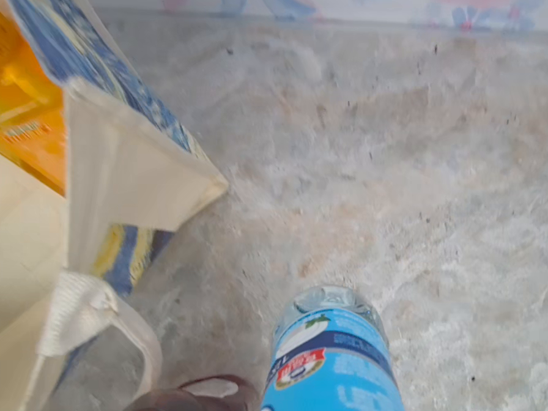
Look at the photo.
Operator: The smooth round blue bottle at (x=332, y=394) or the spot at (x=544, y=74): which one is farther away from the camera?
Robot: spot at (x=544, y=74)
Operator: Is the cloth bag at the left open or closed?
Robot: Open
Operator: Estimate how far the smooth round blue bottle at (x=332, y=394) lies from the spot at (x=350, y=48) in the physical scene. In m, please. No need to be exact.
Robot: 0.49
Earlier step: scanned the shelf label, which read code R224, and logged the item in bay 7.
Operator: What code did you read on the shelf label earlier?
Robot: R224
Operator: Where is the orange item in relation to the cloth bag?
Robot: The orange item is inside the cloth bag.
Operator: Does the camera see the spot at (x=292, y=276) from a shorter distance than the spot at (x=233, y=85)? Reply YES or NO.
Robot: YES
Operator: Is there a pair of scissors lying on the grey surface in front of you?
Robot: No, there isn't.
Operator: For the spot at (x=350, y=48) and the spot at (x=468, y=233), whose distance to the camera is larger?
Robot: spot at (x=350, y=48)
